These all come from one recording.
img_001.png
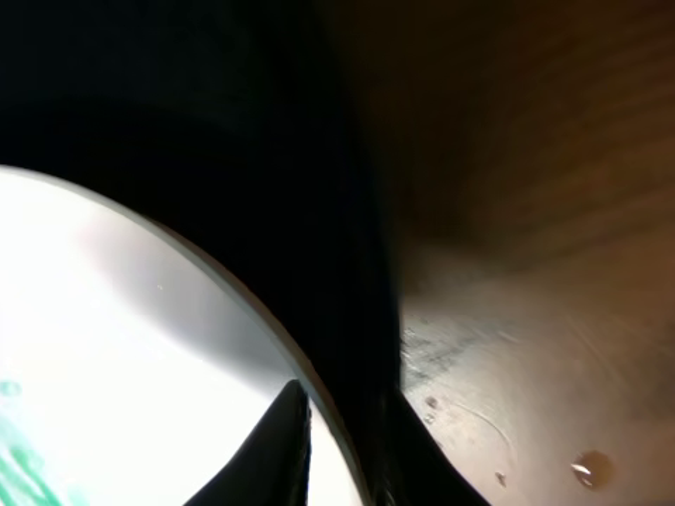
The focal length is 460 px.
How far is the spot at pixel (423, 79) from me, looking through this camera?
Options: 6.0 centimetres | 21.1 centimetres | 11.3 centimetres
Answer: 11.3 centimetres
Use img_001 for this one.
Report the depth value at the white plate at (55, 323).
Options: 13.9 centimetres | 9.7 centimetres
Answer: 13.9 centimetres
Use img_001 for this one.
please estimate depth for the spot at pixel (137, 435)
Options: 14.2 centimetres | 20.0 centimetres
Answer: 14.2 centimetres
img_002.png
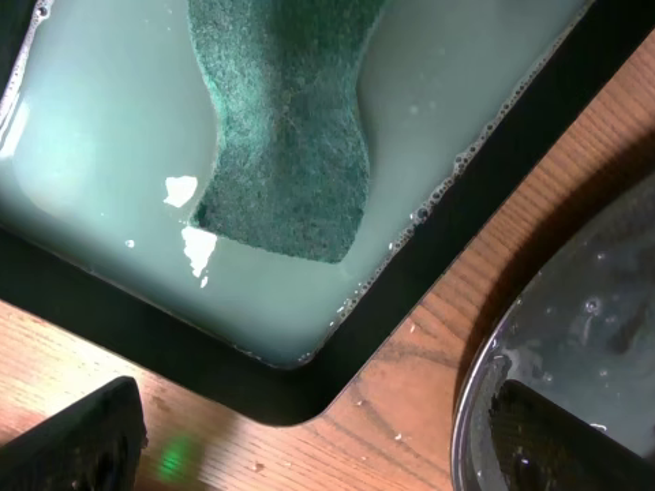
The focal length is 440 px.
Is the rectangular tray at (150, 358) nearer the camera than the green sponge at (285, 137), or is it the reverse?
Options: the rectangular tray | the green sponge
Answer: the green sponge
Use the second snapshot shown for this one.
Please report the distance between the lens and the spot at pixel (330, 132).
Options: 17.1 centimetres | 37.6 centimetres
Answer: 17.1 centimetres
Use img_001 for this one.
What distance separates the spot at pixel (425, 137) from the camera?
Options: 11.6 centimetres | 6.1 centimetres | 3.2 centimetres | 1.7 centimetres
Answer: 11.6 centimetres
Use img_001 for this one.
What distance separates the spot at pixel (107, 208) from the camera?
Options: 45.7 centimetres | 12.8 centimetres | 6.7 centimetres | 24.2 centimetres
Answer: 12.8 centimetres
